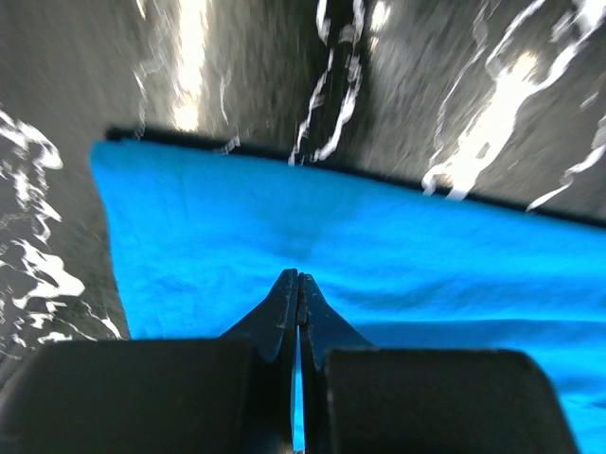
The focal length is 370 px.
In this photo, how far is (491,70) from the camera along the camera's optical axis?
11.1cm

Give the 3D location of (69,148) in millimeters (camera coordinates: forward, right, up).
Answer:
(132, -85, 30)

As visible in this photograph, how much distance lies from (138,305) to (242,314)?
4.49 inches

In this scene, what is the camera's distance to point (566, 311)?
17.6 cm

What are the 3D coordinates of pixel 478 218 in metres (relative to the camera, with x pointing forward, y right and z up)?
(0.146, 0.069, 0.005)

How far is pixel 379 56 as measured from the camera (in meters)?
0.109

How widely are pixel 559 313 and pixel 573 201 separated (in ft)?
0.209

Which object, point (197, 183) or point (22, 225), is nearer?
point (197, 183)

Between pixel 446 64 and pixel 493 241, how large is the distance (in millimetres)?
78

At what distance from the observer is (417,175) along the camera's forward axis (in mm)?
137

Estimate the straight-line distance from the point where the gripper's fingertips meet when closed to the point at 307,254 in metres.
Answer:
0.013

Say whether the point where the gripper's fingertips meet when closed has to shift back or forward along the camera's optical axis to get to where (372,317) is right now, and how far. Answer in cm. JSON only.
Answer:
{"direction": "forward", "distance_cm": 3.2}

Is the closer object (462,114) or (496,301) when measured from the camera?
(462,114)

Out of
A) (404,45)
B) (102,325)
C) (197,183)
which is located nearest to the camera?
(404,45)

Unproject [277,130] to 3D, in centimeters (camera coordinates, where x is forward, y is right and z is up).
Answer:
(12.6, -0.9, 3.4)

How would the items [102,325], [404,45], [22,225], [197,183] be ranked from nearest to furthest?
1. [404,45]
2. [197,183]
3. [22,225]
4. [102,325]

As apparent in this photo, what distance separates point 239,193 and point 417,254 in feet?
0.256

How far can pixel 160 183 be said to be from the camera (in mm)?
134

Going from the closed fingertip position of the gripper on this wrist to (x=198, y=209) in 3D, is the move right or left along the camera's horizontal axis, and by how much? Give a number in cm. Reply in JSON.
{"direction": "left", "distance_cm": 3.9}

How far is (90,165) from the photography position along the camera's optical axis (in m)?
0.128

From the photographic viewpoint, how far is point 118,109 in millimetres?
121

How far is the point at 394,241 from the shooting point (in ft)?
0.497

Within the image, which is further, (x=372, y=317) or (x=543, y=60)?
(x=372, y=317)

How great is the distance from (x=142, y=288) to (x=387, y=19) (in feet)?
0.500

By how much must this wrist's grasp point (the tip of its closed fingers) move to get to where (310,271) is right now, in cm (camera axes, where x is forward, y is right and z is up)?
(1.3, 0.4, 0.1)

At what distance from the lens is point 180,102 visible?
0.119 metres

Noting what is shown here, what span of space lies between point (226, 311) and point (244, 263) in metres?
0.038
